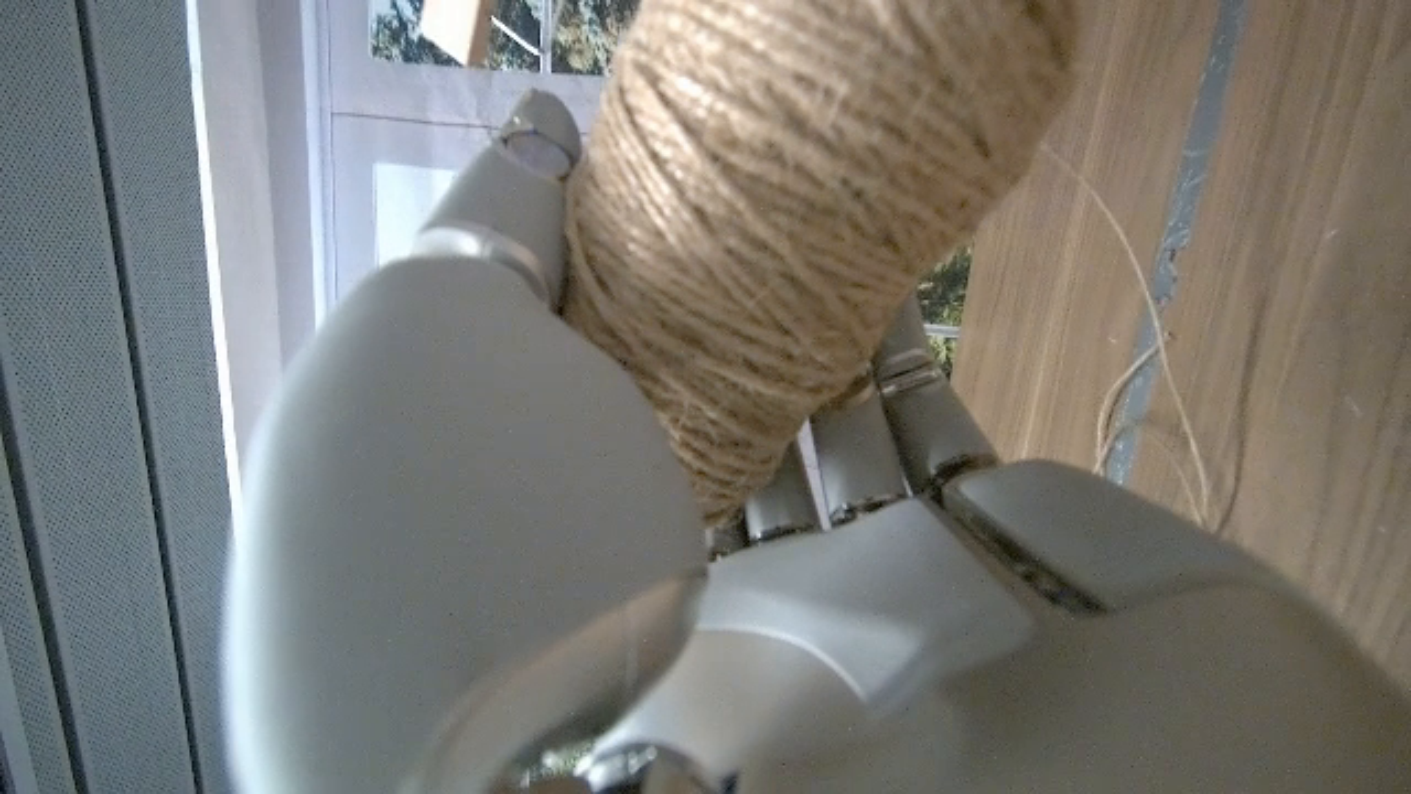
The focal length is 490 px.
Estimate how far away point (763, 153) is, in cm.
6.4
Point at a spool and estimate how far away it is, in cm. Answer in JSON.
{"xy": [796, 199], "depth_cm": 6.6}
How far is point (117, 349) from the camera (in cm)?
100.3
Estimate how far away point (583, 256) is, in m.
0.079
